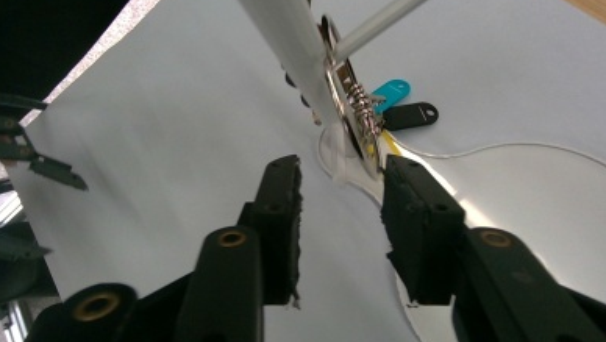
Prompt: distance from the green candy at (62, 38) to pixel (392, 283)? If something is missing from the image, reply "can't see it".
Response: can't see it

Prompt: Estimate the distance between the camera and the teal tag at (392, 91). If something is missing from the image, reply "can't see it".
Response: About 10.8 inches.

Prompt: Compare the depth of pixel (202, 149) and the black tag at (411, 116). Which is farther? If something is missing from the image, reply "can't see it".
Response: Pixel (202, 149).

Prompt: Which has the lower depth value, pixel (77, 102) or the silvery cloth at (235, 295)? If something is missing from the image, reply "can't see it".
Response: can't see it

Prompt: Is the gap between the camera and pixel (552, 41) smaller than 7 inches? Yes or no?
Response: No.

Prompt: need distance the white post at (285, 30) to pixel (214, 330)
If something is missing from the image, reply "can't see it".
Response: About 3.8 inches.

